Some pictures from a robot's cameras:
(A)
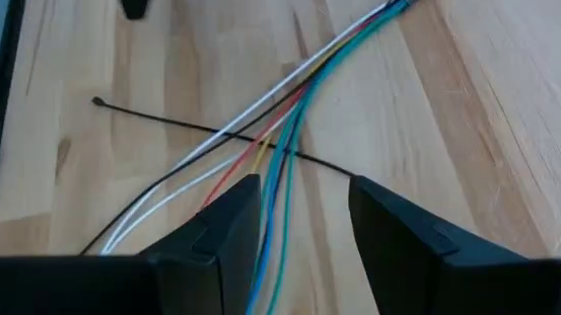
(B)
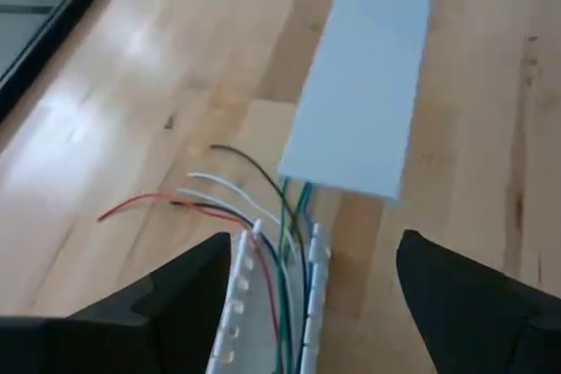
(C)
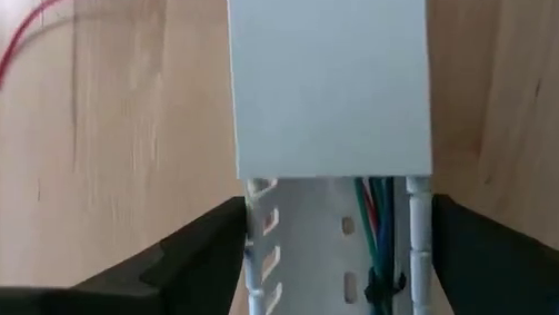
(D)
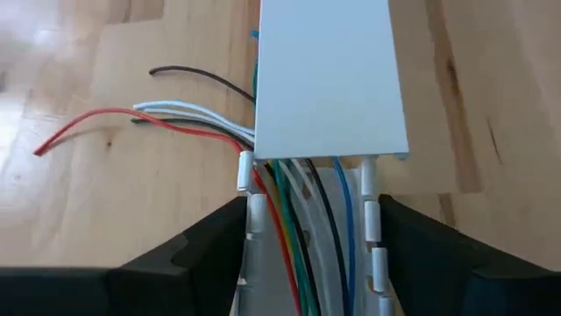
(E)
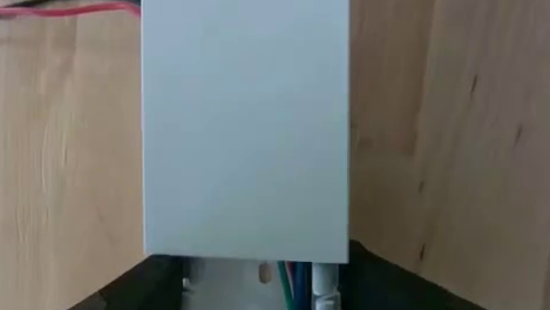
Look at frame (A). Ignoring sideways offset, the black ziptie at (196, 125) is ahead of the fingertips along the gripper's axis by 120 millimeters.
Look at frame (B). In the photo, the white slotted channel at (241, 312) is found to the left of the gripper.
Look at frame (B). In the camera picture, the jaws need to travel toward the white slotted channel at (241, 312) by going down.
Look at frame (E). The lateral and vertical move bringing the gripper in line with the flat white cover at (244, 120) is 5 millimeters left and 41 millimeters up.
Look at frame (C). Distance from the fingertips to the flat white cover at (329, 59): 47 millimeters.
